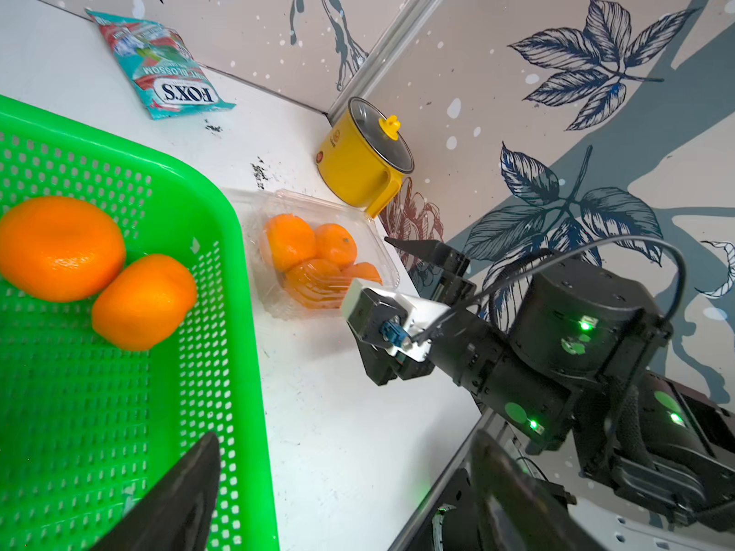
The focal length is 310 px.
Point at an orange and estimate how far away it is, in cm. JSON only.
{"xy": [55, 239], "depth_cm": 21.3}
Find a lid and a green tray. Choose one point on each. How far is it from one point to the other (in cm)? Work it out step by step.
Lid: at (373, 125), depth ≈ 57.1 cm
Green tray: at (98, 414), depth ≈ 23.3 cm
Gap across the image ≈ 42.5 cm
Depth gap = 57.1 - 23.3 = 33.8 cm
Straight-line distance = sqrt(gap across the image^2 + depth gap^2) = sqrt(42.5^2 + 33.8^2) = 54.3 cm
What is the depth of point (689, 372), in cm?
43.1
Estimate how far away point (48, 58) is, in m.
0.35
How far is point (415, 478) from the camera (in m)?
0.40
